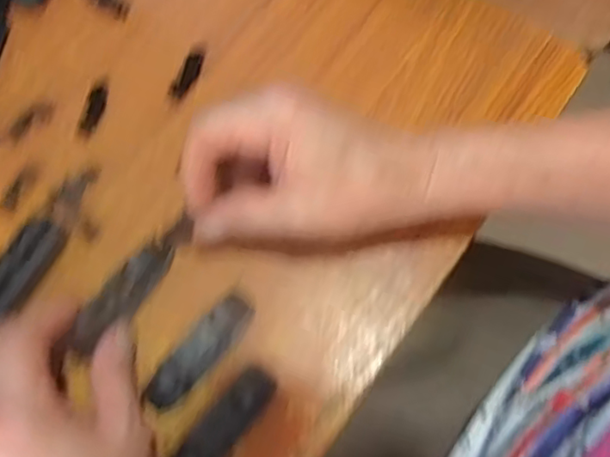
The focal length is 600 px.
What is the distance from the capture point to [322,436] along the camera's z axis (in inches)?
12.11

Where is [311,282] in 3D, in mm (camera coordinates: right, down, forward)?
(4, 29, 328)

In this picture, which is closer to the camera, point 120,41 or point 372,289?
point 372,289

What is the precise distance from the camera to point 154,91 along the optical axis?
360 millimetres

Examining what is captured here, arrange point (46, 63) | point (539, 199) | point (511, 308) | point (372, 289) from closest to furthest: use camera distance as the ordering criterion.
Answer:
point (539, 199), point (372, 289), point (46, 63), point (511, 308)

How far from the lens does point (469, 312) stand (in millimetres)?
429

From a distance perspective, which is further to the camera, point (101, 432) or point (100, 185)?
point (100, 185)

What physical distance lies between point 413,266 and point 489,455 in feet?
0.492

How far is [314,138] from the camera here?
0.281 meters

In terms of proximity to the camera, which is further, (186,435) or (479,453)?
(479,453)

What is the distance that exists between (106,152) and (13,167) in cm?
5.4

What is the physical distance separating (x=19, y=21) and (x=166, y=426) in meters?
0.261

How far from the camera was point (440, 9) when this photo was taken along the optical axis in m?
0.380

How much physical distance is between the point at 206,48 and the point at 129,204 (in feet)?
0.353

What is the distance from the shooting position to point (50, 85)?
0.357 m

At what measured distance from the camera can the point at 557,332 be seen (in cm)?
41.5

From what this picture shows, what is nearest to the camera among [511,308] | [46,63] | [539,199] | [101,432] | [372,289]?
[101,432]

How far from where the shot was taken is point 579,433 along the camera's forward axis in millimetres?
342

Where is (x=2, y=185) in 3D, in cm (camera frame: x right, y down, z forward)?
(-17.5, -2.5, 34.2)

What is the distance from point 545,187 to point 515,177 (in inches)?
0.60

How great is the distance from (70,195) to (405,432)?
0.270 m

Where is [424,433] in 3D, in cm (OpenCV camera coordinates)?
(8.2, 14.1, 41.7)

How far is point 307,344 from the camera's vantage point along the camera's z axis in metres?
0.322
